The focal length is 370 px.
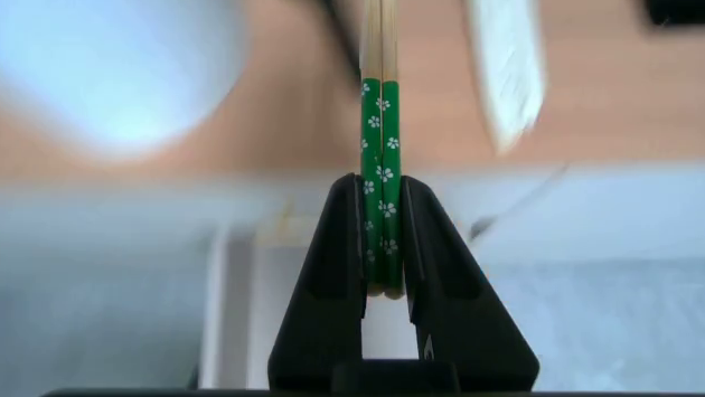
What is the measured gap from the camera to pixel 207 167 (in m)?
0.244

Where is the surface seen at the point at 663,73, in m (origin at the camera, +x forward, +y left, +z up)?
(0.263, -0.224, 0.090)

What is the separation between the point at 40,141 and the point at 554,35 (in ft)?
1.233

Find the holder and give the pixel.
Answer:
(109, 64)

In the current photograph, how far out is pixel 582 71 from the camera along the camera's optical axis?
10.40 inches

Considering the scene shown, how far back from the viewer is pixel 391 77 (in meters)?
0.145

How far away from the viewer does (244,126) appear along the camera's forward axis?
0.252 meters

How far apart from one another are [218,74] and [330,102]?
0.258 feet

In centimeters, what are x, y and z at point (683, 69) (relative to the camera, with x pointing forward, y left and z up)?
(26.4, -23.9, 9.3)

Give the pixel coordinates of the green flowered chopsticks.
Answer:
[381,164]

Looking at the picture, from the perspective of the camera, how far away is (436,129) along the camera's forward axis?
0.250 metres

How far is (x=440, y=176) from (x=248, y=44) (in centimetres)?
16.9

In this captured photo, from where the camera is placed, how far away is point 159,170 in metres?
0.244

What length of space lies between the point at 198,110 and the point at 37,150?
0.113 metres

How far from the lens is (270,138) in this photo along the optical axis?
9.83 inches

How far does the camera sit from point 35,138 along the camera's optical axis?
25.4 centimetres

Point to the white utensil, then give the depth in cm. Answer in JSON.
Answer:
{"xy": [506, 64], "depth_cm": 25.4}
